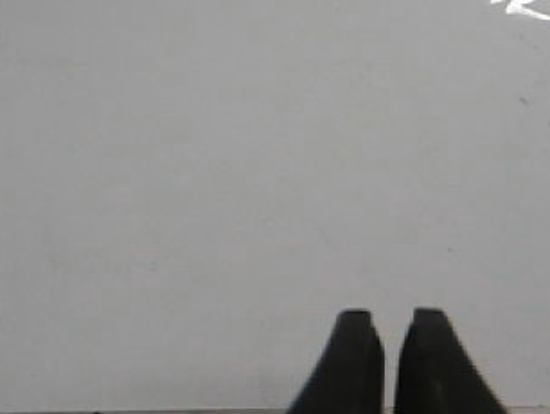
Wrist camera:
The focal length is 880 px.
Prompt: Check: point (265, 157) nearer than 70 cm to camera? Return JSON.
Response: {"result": true}

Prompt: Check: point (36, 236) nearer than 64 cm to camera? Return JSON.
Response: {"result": true}

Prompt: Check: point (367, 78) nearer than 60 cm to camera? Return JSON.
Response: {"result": true}

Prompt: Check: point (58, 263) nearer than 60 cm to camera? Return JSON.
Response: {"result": true}

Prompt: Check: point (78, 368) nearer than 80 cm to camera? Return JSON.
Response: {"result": true}

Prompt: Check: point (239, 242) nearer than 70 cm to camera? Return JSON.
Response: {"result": true}

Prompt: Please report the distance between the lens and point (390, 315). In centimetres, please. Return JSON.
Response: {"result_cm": 29.8}

